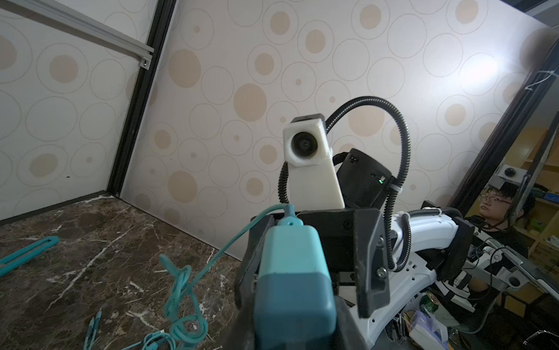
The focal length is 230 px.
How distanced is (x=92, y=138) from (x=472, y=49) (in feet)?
3.55

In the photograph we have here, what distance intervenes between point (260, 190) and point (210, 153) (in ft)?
0.65

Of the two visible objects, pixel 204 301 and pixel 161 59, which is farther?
pixel 161 59

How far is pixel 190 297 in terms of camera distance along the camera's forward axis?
53.0 centimetres

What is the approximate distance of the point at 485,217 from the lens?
2.233ft

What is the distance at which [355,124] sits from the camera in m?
0.68

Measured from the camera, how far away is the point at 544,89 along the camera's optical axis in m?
0.56

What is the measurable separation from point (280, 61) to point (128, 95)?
1.541 feet

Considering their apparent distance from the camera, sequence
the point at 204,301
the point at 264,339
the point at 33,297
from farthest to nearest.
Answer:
1. the point at 204,301
2. the point at 33,297
3. the point at 264,339

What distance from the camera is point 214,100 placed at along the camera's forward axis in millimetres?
728

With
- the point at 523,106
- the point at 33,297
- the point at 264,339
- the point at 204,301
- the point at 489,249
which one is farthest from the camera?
the point at 489,249

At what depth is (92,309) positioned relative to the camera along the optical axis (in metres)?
0.43

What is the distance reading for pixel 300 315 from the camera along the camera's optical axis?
2.74 inches

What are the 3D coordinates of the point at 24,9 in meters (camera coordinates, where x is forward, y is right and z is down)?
(0.434, -0.449, -0.273)

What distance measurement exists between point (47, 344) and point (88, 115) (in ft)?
1.63

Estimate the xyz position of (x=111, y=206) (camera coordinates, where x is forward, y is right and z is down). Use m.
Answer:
(0.704, -0.495, 0.087)

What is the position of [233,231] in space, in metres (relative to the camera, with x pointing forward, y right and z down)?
(0.795, -0.155, 0.182)

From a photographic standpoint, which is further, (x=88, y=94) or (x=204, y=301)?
(x=88, y=94)

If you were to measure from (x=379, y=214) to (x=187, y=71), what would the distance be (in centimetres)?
73.8

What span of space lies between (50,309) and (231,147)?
0.51m

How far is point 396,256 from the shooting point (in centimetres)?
33.4

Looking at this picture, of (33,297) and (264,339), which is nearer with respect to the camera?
(264,339)

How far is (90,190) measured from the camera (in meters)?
0.74
